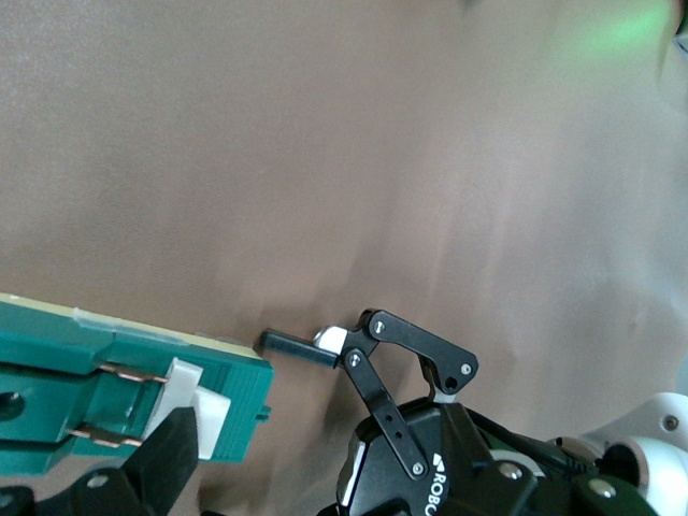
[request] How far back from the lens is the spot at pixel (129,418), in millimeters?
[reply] 148 mm.
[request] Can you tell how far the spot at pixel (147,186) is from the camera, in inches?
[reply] 6.9 in.
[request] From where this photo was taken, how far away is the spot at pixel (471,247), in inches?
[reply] 11.2 in.
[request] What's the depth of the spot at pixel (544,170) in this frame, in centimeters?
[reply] 32.0 cm.
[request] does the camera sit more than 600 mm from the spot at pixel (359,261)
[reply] No.
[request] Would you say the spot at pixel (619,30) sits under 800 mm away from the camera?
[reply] Yes.
